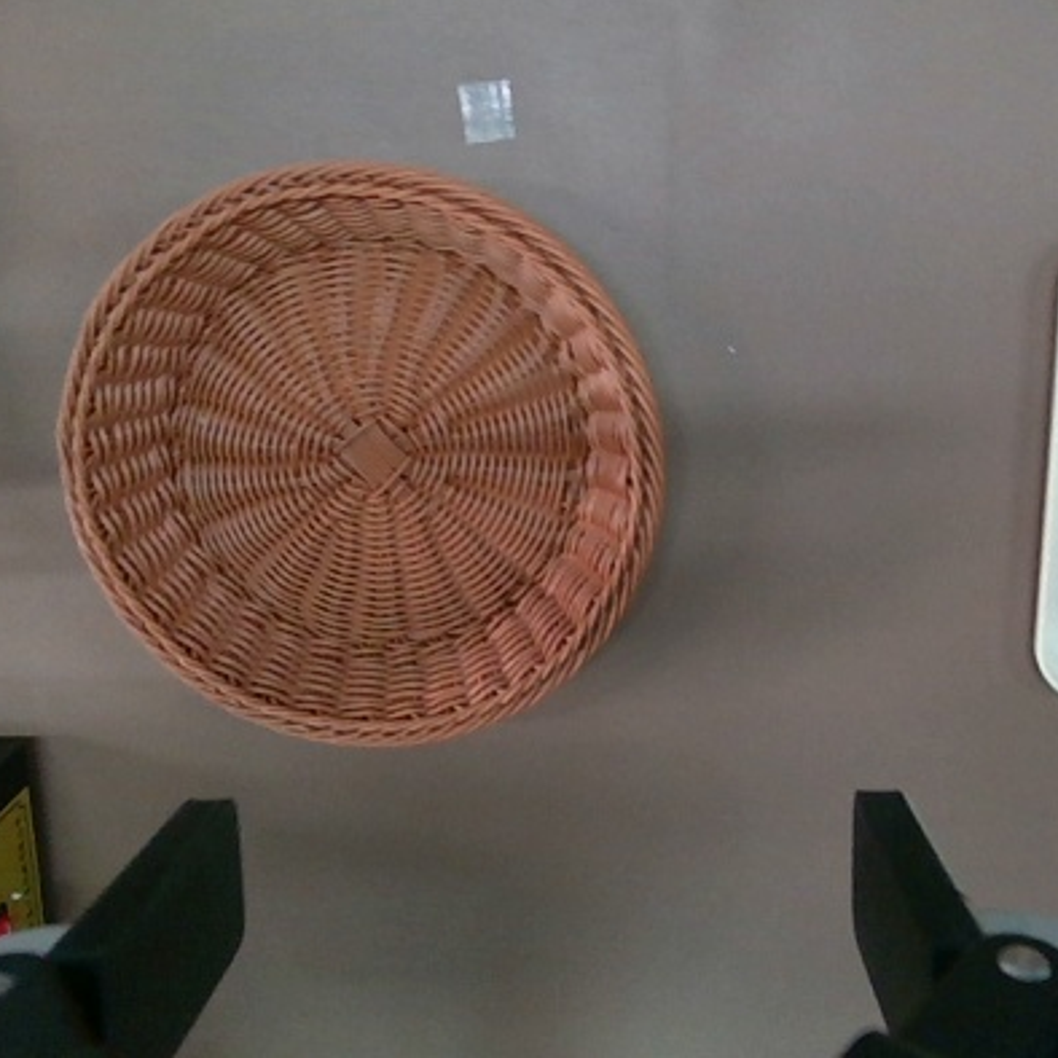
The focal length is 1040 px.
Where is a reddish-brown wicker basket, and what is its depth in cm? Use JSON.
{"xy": [361, 439], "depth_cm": 55.0}
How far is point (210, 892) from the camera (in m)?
0.137
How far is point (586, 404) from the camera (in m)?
0.539
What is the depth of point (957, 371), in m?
0.563
